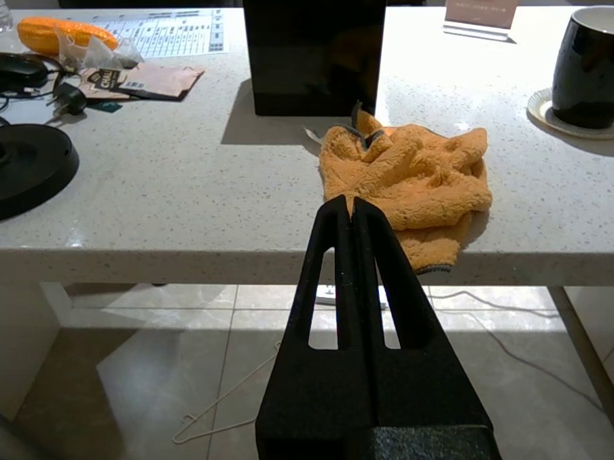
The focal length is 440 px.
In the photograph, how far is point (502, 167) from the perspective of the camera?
1.363 ft

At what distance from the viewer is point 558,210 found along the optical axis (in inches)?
14.44

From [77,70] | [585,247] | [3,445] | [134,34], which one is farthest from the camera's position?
[3,445]

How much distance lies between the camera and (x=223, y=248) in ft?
1.107

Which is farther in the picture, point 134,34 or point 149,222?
point 134,34

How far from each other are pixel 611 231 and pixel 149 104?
483mm

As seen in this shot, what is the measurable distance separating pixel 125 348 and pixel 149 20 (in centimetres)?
98.7

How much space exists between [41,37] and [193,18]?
23.9cm

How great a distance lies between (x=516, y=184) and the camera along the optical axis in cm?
39.5

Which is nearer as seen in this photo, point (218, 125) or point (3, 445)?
point (218, 125)

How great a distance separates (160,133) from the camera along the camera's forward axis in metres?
0.468

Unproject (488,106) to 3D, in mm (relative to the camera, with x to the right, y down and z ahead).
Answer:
(207, -142, 505)

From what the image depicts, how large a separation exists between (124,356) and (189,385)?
0.235 m

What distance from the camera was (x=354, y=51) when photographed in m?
0.442

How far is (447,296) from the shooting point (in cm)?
140.9

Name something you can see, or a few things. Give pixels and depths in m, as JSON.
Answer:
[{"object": "orange cloth", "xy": [413, 180], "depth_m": 0.375}, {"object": "cup", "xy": [609, 63], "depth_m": 0.409}, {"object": "tissue box", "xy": [314, 47], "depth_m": 0.440}]

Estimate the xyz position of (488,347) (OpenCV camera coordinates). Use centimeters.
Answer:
(52.9, 34.0, 127.9)

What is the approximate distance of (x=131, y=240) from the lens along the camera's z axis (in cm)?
34.5
